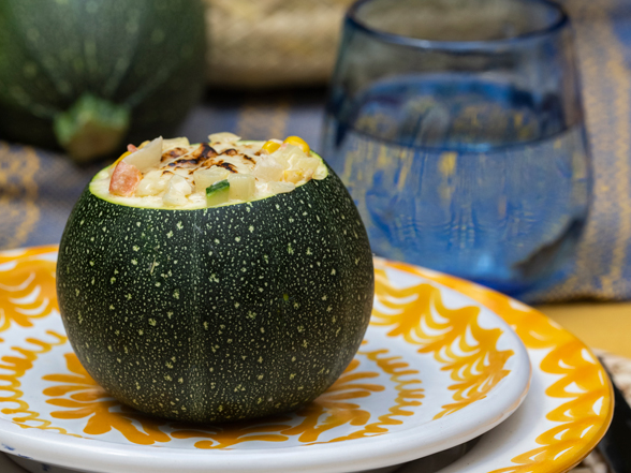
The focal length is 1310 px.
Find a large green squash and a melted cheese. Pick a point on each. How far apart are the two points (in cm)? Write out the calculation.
Large green squash: at (218, 300), depth ~ 41.8 cm
Melted cheese: at (213, 157), depth ~ 44.7 cm
Gap across the image ~ 4.8 cm
Depth gap = 44.7 - 41.8 = 2.9 cm
Straight-line distance = sqrt(gap across the image**2 + depth gap**2) = sqrt(4.8**2 + 2.9**2) = 5.6 cm
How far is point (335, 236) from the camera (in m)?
0.44
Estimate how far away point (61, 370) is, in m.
0.48
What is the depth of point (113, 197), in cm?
43.8
